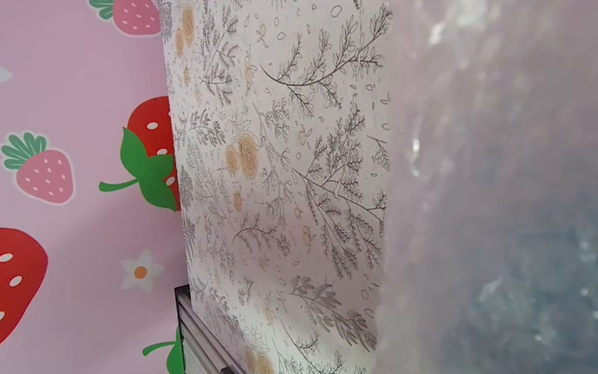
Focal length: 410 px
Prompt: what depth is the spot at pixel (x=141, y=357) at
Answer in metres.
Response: I'd say 0.683 metres.

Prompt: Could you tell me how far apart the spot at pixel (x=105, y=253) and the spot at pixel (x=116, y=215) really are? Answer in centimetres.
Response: I get 5.6 centimetres.

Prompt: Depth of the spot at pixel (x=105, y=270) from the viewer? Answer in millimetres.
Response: 639 millimetres or so.

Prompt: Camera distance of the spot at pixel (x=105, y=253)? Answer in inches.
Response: Estimated at 25.0 inches.

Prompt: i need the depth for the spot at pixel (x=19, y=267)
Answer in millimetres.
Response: It's 579 millimetres away.

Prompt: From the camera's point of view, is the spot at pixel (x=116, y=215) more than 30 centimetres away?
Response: Yes

